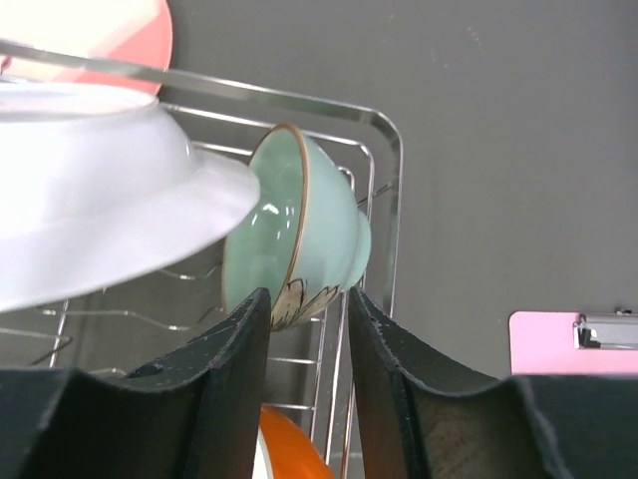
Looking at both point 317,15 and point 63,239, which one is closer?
point 63,239

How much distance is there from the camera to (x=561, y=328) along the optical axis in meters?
0.326

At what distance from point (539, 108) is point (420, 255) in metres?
0.191

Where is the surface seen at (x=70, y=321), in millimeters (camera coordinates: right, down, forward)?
(-175, 56, 273)

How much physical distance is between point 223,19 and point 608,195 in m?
0.381

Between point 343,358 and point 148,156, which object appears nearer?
point 148,156

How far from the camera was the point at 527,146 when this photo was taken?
354 millimetres

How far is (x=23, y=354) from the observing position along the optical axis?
0.265 metres

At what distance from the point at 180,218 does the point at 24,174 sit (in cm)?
5.0

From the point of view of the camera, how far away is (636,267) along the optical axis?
1.144ft

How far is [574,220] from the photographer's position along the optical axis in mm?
348

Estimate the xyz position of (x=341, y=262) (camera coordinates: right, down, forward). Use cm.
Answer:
(1.1, 1.0, 19.5)

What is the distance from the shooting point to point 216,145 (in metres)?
0.311

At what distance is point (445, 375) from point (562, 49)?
0.435m

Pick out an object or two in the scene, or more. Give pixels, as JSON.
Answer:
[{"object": "mint-green bowl", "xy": [299, 239]}]

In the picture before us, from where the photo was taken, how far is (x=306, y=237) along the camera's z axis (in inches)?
6.89

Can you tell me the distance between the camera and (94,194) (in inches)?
5.25
